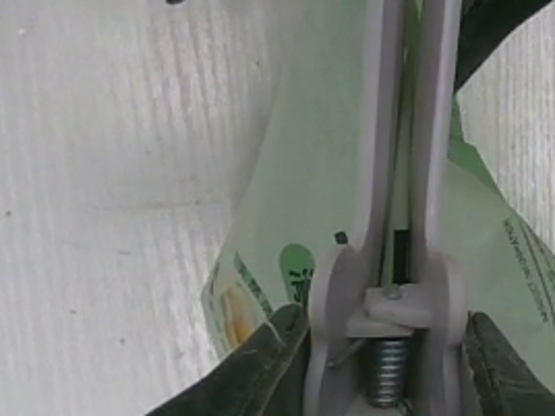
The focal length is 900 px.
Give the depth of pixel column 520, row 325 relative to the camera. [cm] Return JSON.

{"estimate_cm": 23.2}

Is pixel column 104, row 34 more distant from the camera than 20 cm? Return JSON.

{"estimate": true}

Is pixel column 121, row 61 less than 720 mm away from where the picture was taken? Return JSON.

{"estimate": true}

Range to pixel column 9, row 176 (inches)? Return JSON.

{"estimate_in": 12.0}

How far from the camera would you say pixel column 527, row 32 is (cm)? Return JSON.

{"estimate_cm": 29.5}

